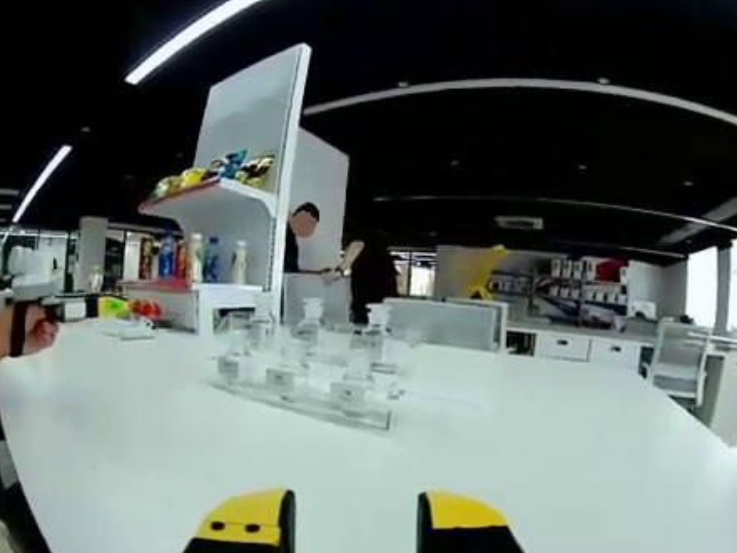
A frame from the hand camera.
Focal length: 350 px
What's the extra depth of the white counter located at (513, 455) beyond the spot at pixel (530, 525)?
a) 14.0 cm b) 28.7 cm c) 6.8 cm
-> a)
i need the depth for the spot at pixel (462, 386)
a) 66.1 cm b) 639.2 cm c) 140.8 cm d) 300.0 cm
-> a)
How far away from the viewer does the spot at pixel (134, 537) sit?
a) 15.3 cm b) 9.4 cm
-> a)
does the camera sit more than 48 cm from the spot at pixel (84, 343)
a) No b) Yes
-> b)
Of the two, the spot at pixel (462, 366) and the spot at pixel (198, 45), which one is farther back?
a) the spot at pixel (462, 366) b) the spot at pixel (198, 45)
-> b)
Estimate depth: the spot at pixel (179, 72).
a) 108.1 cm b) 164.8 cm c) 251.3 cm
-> c)
